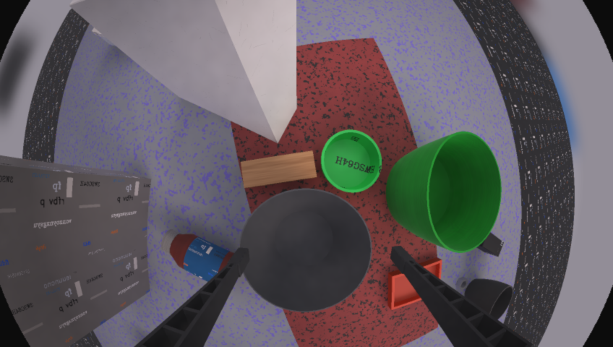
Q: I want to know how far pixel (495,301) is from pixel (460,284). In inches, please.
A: 3
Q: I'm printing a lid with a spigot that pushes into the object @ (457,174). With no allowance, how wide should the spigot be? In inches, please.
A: 4
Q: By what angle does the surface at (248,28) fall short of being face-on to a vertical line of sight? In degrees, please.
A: 90
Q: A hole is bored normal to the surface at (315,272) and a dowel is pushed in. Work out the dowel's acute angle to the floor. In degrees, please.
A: 32
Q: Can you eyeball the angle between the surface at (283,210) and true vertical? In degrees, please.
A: 31
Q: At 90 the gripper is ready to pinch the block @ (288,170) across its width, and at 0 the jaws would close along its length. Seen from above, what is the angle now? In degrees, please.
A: 9
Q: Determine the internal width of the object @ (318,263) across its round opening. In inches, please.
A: 5
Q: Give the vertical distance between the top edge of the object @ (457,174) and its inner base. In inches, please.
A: 3
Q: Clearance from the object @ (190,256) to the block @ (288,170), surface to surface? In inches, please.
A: 3
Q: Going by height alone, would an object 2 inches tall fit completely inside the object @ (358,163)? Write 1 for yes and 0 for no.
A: 0
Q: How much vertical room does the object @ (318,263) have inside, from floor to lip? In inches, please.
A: 2
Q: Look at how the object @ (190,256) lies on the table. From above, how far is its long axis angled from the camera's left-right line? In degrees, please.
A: 20
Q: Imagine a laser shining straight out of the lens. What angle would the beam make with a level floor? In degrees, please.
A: 86
